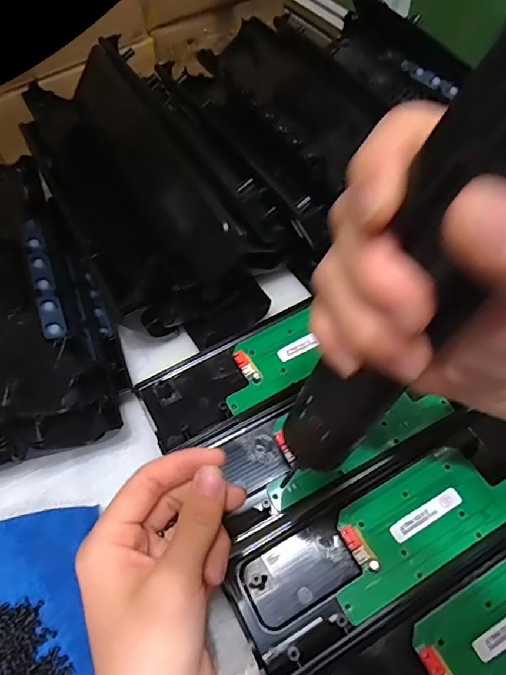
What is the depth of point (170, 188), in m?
0.338
